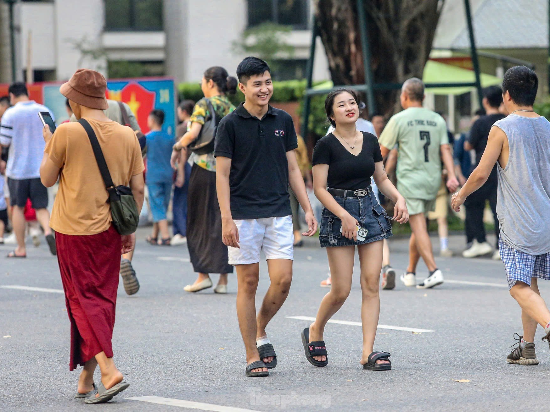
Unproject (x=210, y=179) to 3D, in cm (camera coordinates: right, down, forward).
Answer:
(-58, -24, 1729)

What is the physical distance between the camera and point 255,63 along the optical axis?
35.6ft

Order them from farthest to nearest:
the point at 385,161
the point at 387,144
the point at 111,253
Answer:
the point at 385,161
the point at 387,144
the point at 111,253

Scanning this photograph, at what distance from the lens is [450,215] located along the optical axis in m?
32.7

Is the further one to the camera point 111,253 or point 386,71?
point 386,71

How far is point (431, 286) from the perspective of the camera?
18.3 metres

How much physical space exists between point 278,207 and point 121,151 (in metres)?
1.34

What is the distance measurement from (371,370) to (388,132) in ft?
24.2

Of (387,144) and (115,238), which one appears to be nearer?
(115,238)

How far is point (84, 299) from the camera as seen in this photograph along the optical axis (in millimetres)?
9632

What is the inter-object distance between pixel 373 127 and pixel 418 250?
478 cm

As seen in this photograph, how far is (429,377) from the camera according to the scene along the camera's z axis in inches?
423

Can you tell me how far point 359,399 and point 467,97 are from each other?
158 feet

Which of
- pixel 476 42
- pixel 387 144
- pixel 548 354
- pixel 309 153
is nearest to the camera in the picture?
pixel 548 354

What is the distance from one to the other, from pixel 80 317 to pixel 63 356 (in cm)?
265

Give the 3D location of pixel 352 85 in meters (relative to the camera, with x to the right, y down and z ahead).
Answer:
(1.25, -1.95, 30.87)

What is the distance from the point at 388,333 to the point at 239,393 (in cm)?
373

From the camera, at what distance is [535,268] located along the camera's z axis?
37.1 ft

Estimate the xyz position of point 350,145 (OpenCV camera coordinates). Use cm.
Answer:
(45, -36, 1134)

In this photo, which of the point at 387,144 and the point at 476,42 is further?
the point at 476,42

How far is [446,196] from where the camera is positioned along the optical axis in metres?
25.1

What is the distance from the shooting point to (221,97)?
56.5ft

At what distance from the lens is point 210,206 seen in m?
17.4
